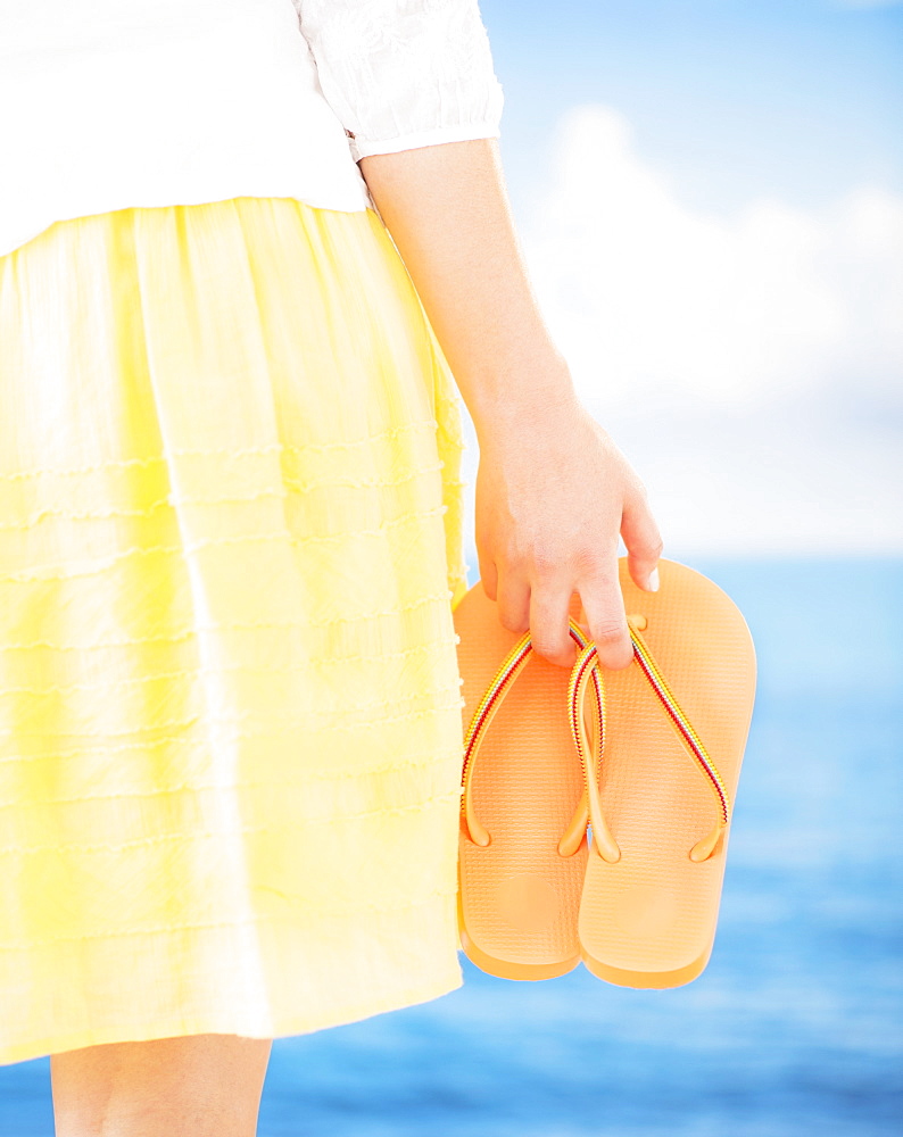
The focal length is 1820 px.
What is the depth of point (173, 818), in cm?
86.0
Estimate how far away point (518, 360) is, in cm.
93.7
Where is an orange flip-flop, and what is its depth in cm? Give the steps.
Pixel: (661, 777)
Edges: (640, 985), (685, 565)
Size in pixels = √((685 − 640)² + (985 − 565)²) = 422 px
Real size ≈ 25.1 cm
Depth = focal length × real size ÷ size in pixels = 1820 × 25.1 ÷ 422 = 108.3 cm
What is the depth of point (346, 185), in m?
0.918
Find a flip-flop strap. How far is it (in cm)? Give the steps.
Pixel: (676, 721)
Edges: (594, 644), (696, 860)
Size in pixels = √((696 − 594)² + (860 − 644)²) = 239 px
Real size ≈ 13.9 cm
Depth = focal length × real size ÷ size in pixels = 1820 × 13.9 ÷ 239 = 105.8 cm
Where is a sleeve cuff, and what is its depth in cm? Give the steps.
Pixel: (423, 139)
Edges: (351, 149), (498, 127)
Size in pixels = √((498 − 351)² + (149 − 127)²) = 149 px
Real size ≈ 7.6 cm
Depth = focal length × real size ÷ size in pixels = 1820 × 7.6 ÷ 149 = 92.8 cm
